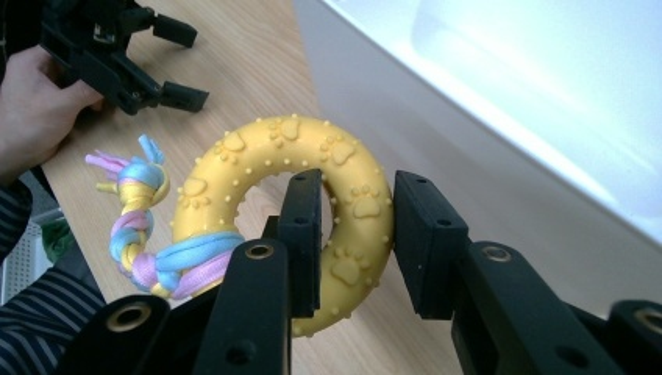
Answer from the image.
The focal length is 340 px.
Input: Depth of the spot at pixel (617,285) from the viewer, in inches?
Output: 4.6 inches.
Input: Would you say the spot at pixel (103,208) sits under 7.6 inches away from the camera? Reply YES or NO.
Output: NO
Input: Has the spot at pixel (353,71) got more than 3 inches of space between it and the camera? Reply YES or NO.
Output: YES
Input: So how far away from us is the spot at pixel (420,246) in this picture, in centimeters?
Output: 7.9 centimeters from the camera.
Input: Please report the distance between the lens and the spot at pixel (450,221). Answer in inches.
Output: 3.0 inches from the camera.
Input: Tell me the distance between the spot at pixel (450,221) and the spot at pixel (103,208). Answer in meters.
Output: Approximately 0.312 meters.
